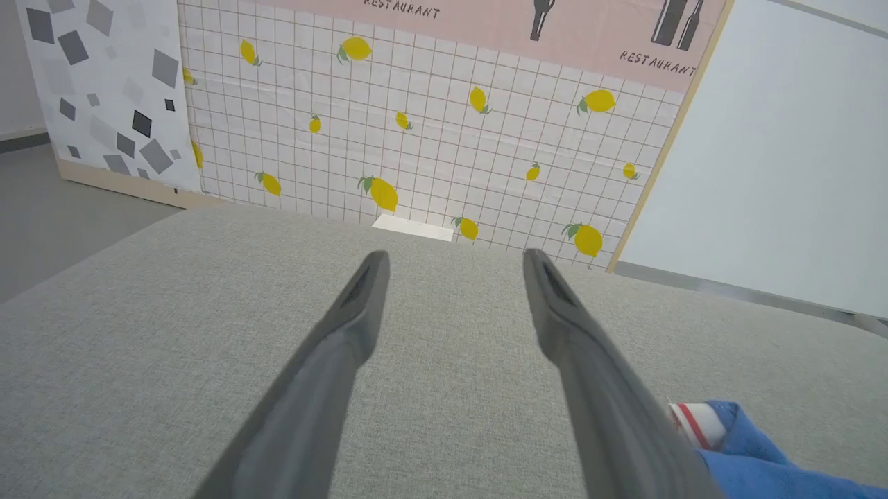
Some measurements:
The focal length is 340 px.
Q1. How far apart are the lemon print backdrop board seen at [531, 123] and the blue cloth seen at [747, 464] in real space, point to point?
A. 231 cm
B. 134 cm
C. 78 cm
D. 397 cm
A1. C

